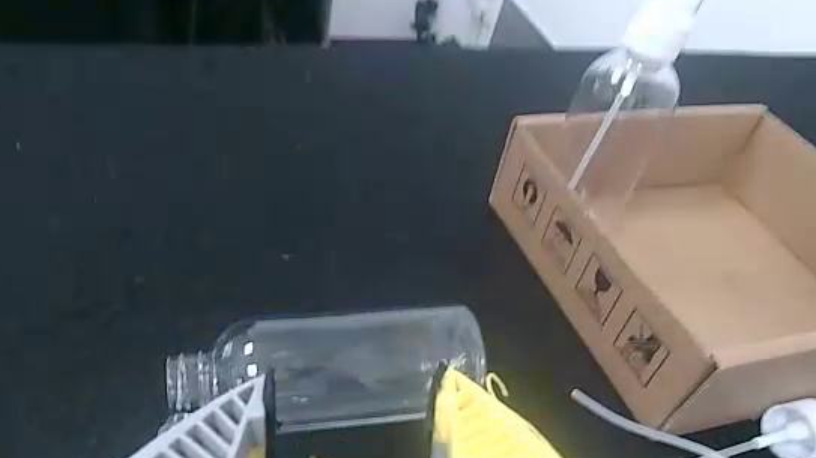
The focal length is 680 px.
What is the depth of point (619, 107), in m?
0.315
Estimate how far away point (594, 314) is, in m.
0.305
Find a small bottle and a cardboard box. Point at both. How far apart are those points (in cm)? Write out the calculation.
Small bottle: at (633, 78), depth ≈ 30.4 cm
Cardboard box: at (702, 301), depth ≈ 34.1 cm
Offset in the image plane ≈ 11.2 cm
Depth offset = 34.1 - 30.4 = 3.7 cm
Straight-line distance = √(offset in the image plane² + depth offset²) = √(11.2² + 3.7²) = 11.8 cm
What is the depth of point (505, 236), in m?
0.363
